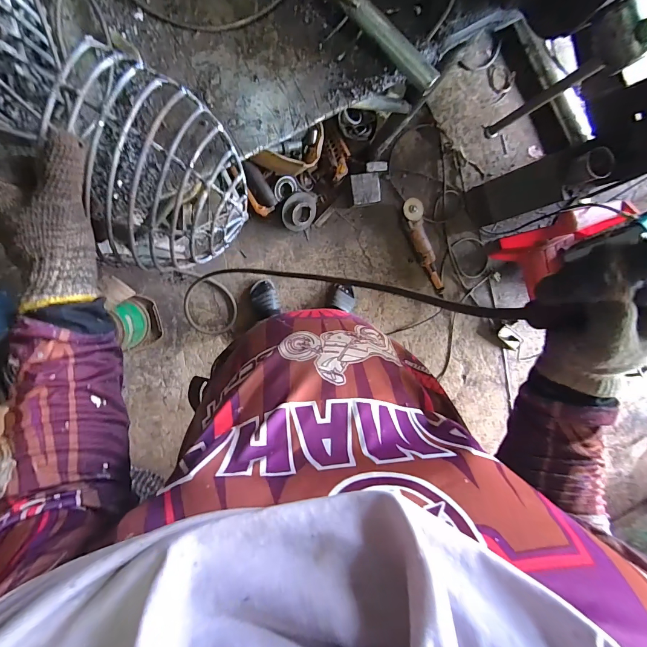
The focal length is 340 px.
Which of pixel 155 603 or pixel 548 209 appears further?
pixel 548 209

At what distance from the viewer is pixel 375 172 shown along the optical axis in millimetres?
1175

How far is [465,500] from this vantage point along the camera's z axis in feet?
0.680

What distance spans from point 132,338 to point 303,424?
1084 mm

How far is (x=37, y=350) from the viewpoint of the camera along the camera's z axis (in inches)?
11.63

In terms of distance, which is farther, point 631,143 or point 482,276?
point 482,276

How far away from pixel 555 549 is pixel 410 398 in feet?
0.500

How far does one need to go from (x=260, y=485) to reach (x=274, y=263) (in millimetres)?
1140

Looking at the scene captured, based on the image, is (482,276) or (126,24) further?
(482,276)

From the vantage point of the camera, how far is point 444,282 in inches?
54.50

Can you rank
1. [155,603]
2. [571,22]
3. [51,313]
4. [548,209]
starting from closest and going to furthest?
1. [155,603]
2. [51,313]
3. [571,22]
4. [548,209]

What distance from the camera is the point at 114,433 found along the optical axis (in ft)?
1.084

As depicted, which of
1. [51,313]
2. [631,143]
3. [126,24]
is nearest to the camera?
[51,313]

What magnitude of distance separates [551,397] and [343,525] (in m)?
0.261

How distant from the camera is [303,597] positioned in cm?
14.7

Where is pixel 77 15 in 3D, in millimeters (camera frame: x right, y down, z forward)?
(-265, -331, 363)

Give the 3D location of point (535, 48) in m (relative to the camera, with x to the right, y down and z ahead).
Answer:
(0.740, -0.959, 1.180)

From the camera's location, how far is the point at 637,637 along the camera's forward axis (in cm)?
16.0

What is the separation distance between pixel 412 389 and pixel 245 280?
1036 millimetres

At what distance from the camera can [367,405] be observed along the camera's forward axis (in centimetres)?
29.5

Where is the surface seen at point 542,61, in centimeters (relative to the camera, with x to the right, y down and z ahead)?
(77.0, -92.2, 119.2)

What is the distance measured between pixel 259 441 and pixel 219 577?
0.113 m

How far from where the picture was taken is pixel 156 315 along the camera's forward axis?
4.167 ft
